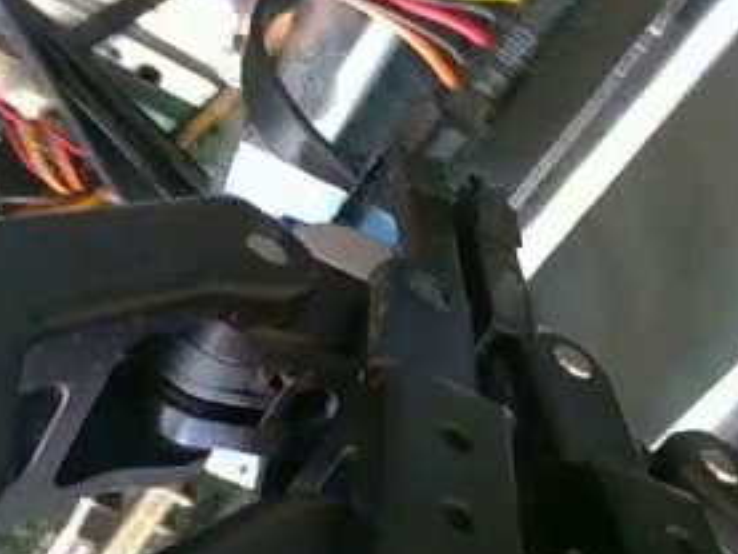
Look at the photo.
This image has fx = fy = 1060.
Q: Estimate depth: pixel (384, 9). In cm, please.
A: I'd estimate 15.2 cm.
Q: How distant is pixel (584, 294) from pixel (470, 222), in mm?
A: About 135 mm.
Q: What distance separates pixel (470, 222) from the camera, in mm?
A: Close to 148 mm.
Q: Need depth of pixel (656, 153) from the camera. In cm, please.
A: It's roughly 27.2 cm from the lens.
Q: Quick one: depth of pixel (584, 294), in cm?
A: Somewhere near 27.5 cm.
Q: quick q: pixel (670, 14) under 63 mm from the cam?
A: No.
